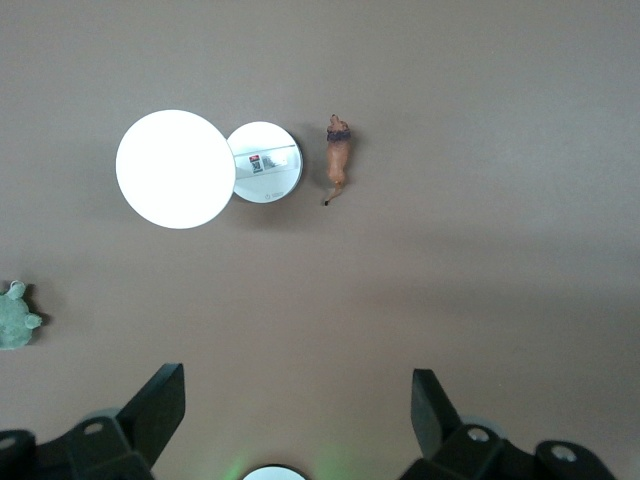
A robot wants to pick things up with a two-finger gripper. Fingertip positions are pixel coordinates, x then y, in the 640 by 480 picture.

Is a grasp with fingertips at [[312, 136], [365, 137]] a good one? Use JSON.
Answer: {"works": true}

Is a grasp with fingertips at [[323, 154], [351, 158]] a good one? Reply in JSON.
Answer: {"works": true}

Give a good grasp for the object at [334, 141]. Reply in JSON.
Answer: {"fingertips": [[321, 156], [355, 156]]}

